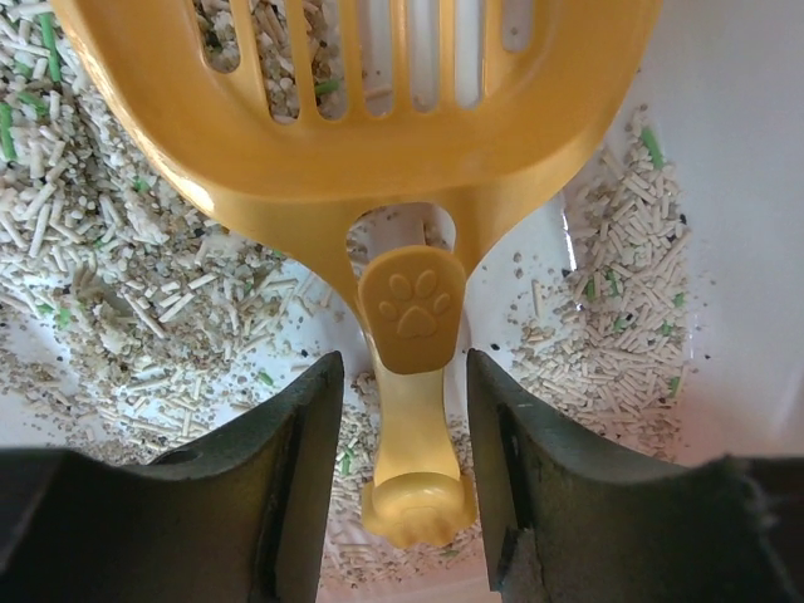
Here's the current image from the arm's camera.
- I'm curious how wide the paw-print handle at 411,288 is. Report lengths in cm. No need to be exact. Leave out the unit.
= 2
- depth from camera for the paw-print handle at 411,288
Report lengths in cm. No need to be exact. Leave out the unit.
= 9
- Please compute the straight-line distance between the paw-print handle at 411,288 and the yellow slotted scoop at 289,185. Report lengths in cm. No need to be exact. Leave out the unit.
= 3
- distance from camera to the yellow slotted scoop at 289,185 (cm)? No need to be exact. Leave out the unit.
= 10
